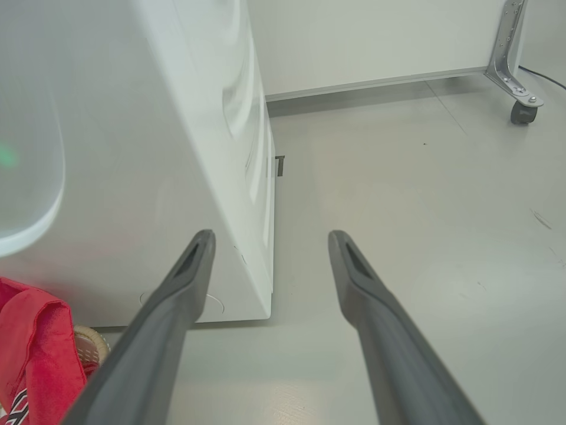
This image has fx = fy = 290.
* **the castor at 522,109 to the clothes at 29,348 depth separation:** 0.43 metres
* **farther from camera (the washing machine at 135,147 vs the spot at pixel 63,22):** the washing machine at 135,147
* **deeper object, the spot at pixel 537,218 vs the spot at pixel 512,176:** the spot at pixel 512,176
